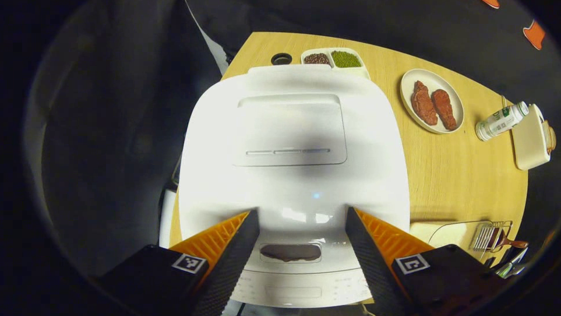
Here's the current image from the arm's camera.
Operator: Guess how far the white rice cooker at pixel x=293, y=164 is from the lens. (in centimetres) Return JSON.
Robot: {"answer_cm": 15.7}
Operator: the depth at point x=322, y=82? (in centimetres) Return JSON.
Robot: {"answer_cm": 17.3}
Operator: Not the pixel distance, the real one: how far is the white rice cooker at pixel x=293, y=164 from point x=317, y=91? (in centimetres) Return JSON.
Robot: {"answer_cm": 8.5}
Operator: Looking at this photo, what's the depth of point x=317, y=91? (in centimetres) Return JSON.
Robot: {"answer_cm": 17.0}
Operator: Which object has the greater depth, point x=173, y=69 or point x=453, y=76? Return JSON.
Robot: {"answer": "point x=173, y=69"}
Operator: Looking at this photo, what's the depth of point x=195, y=67? (in centimetres) Return JSON.
Robot: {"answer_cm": 75.6}
Operator: does the camera sit more than 30 centimetres from point x=352, y=54
Return JSON.
Robot: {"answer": true}
Operator: What distance is there between point x=296, y=62 and point x=453, y=76? (in centimetres) Return JSON.
Robot: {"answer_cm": 52.6}
